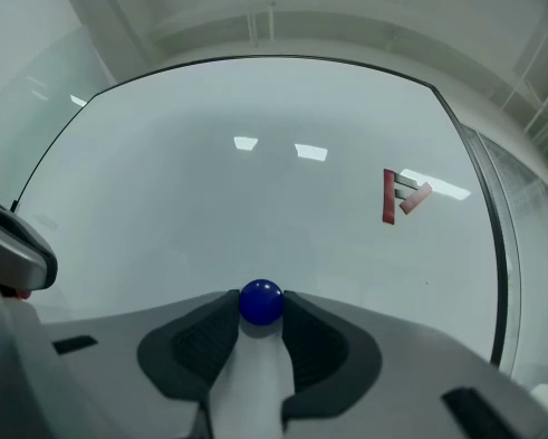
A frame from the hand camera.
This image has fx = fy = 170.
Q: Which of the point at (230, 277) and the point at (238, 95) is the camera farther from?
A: point at (238, 95)
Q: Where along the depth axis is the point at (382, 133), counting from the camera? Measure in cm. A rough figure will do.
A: 17
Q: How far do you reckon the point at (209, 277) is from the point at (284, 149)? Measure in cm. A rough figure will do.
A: 14
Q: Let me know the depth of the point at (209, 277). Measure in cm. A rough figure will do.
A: 12
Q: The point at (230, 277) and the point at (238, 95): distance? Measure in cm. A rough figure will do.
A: 25
